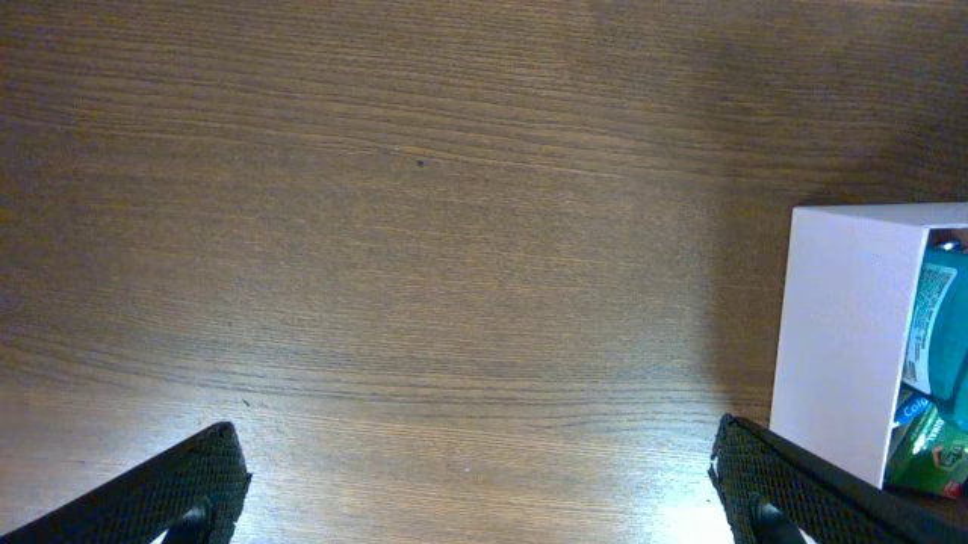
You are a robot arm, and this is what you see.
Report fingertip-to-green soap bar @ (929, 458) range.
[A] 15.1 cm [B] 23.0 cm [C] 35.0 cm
[C]
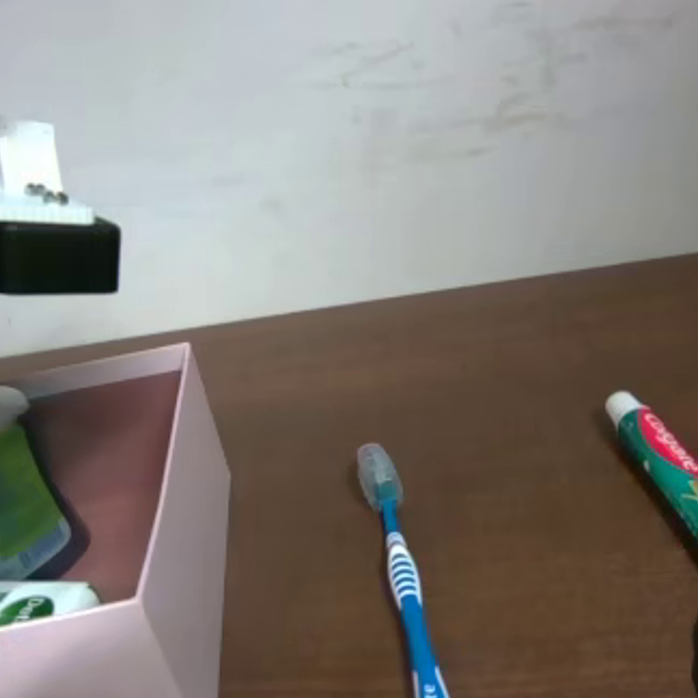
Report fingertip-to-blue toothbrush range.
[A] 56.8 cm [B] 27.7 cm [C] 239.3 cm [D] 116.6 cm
[B]
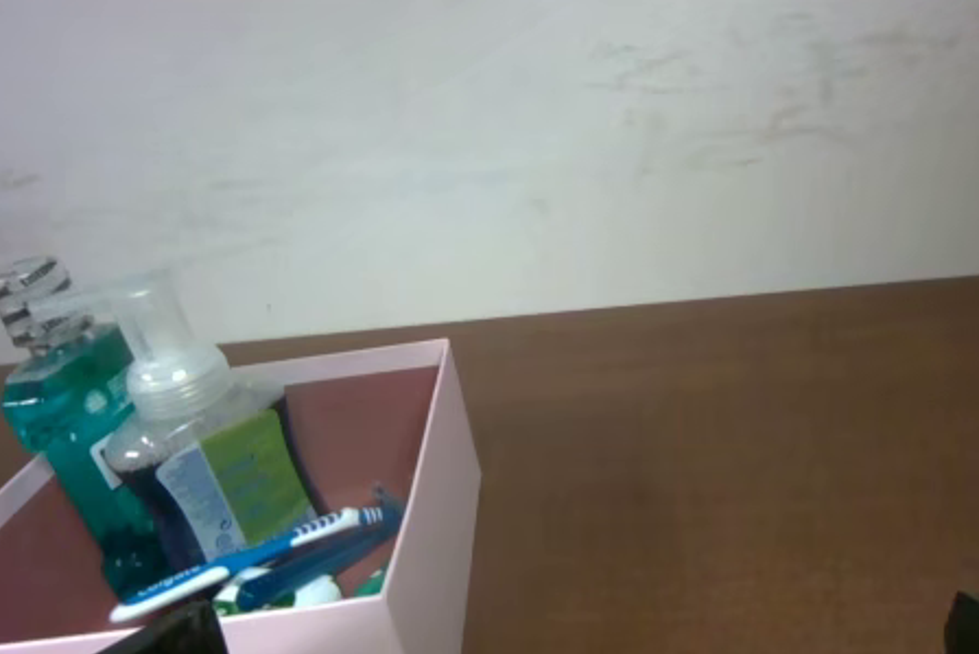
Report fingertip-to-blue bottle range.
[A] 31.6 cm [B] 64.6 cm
[A]
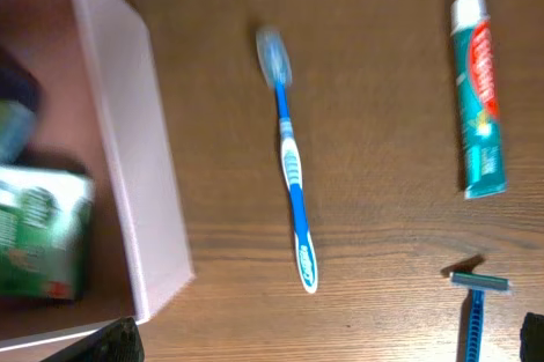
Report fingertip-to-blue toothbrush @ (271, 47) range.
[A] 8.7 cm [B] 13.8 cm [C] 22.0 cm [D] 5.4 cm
[C]
